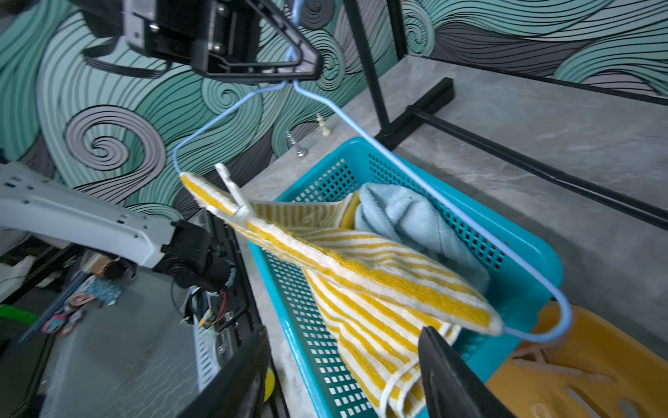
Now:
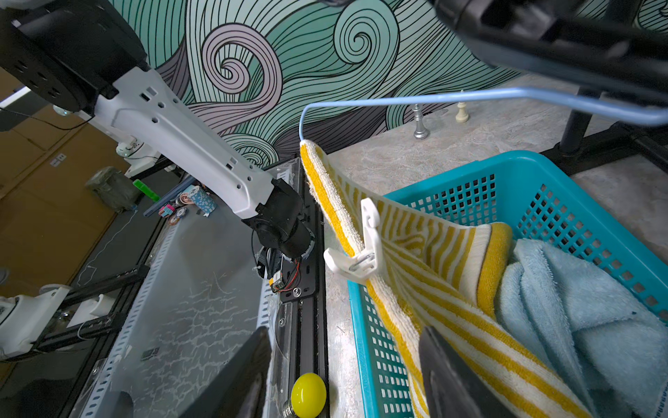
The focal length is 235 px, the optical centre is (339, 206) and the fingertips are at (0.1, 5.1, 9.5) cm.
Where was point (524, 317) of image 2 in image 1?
[367, 227]
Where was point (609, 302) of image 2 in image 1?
[403, 199]
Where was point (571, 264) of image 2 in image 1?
[384, 189]
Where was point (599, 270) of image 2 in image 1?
[399, 186]
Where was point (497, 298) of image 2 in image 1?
[353, 225]
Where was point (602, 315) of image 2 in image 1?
[400, 207]
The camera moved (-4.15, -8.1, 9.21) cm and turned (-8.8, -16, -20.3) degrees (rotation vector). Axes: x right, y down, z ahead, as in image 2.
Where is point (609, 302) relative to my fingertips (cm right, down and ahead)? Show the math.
In image 1: (403, 199)
Lens distortion: small
Corrected for the turn = (403, 199) rotated by (8.8, 16, 20.3) degrees = (486, 198)
Shift in x = 486 - 609 = -123 px
Pixels from centre = 486 - 339 = 147 px
Depth = (focal length * move right - pixels from centre * move ahead) / shift = (235 * (-4.15) - 147 * 9.21) / (-123) = (-975.25 - 1353.87) / (-123) = -2329.12 / (-123) = 18.9 cm
Right of the camera: about 21.8 cm
Down from the camera: about 7.2 cm
From the fingertips = (right, down, depth) - fingertips = (21.8, 7.2, 18.9) - (0.1, 5.1, 9.5) = (21.7, 2.1, 9.4) cm
Between the fingers? no
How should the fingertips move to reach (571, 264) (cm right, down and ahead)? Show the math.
In image 1: (384, 189)
Lens distortion: small
Corrected for the turn = (384, 189) rotated by (8.8, 16, 20.3) degrees = (469, 180)
Shift in x = 469 - 571 = -102 px
Pixels from centre = 469 - 339 = 130 px
Depth = (focal length * move right - pixels from centre * move ahead) / shift = (235 * (-4.15) - 130 * 9.21) / (-102) = (-975.25 - 1197.3) / (-102) = -2172.55 / (-102) = 21.3 cm
Right of the camera: about 21.0 cm
Down from the camera: about 5.0 cm
From the fingertips = (right, down, depth) - fingertips = (21.0, 5.0, 21.3) - (0.1, 5.1, 9.5) = (20.9, -0.1, 11.8) cm
Between the fingers? no
